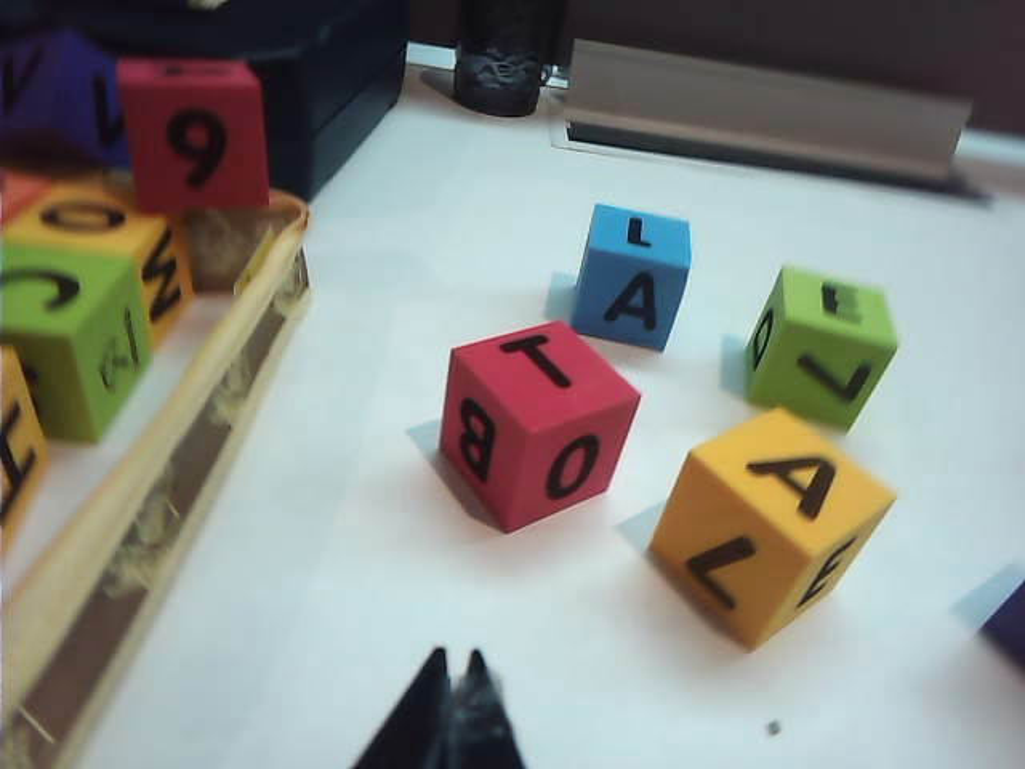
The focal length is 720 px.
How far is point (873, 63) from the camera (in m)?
0.667
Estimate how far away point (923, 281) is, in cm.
49.3
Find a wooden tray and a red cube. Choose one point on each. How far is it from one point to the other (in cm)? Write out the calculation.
Wooden tray: pixel (178, 450), depth ≈ 22.2 cm
Red cube: pixel (537, 423), depth ≈ 23.9 cm
Offset across the image ≈ 11.0 cm
Depth offset = 23.9 - 22.2 = 1.7 cm
Straight-line distance = √(offset across the image² + depth offset²) = √(11.0² + 1.7²) = 11.1 cm
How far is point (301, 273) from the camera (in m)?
0.348
